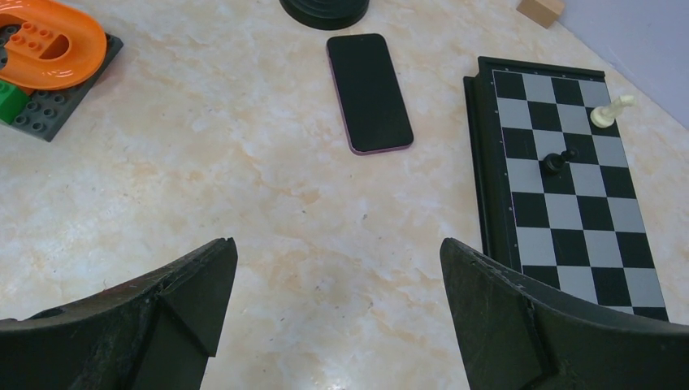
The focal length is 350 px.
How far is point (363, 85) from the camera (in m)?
0.390
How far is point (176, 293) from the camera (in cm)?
9.7
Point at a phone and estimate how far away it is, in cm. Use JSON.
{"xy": [369, 93], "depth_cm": 38.8}
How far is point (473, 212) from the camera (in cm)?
37.0
